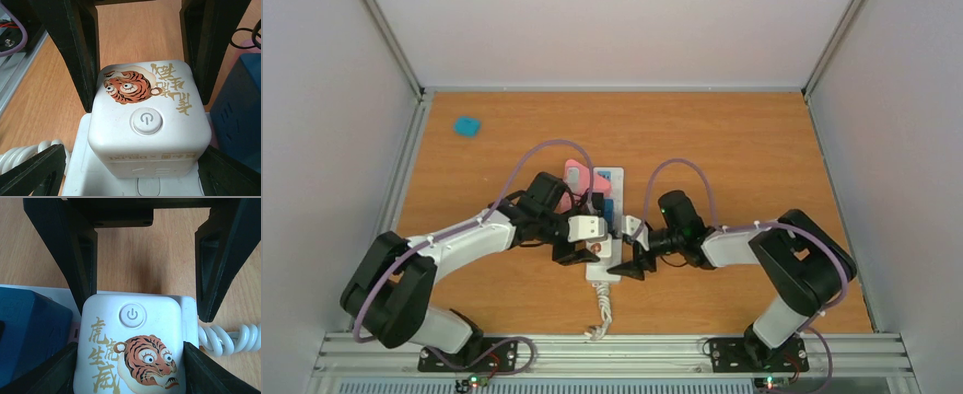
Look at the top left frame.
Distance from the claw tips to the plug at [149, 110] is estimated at 0.035 m.
